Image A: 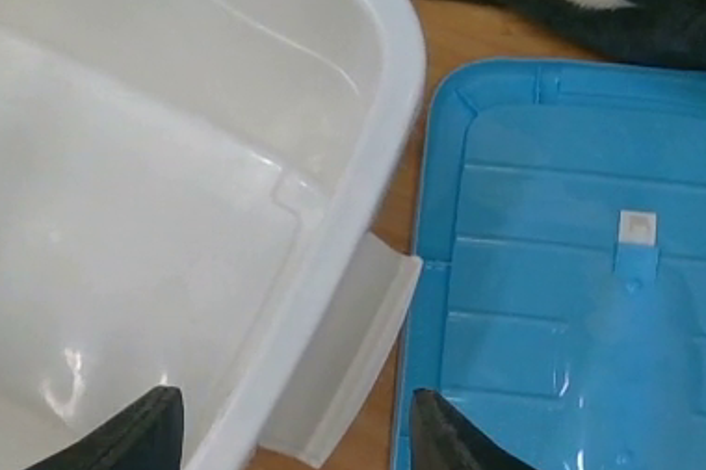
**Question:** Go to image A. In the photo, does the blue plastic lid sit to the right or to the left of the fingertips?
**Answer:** right

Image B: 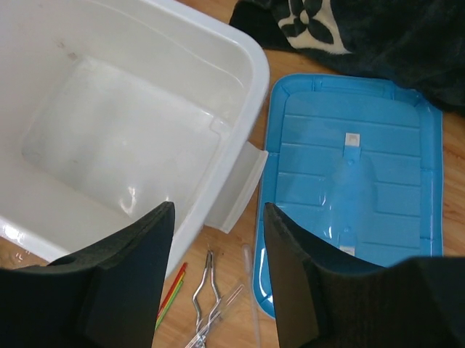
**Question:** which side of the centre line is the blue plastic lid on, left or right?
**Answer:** right

